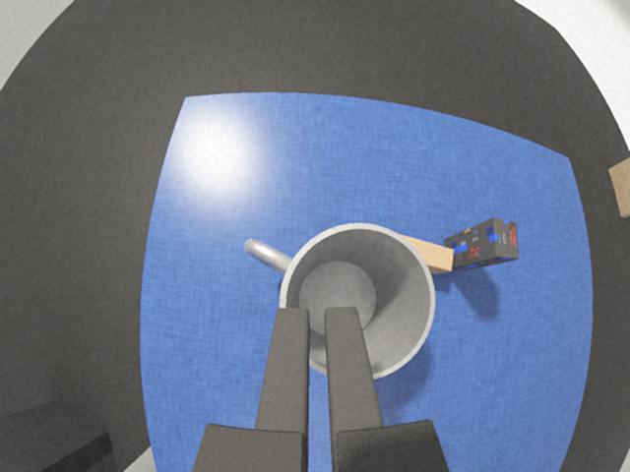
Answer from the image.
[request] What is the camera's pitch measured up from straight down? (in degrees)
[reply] 13 deg
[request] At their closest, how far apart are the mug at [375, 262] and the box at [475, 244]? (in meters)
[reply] 0.068 m
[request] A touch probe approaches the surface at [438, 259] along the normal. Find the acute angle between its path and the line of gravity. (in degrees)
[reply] 0 deg
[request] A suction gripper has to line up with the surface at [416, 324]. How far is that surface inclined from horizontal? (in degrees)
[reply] 89 deg
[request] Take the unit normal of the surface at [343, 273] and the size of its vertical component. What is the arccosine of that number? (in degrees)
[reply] 0 deg
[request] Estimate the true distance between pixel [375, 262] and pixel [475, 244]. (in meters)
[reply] 0.088 m
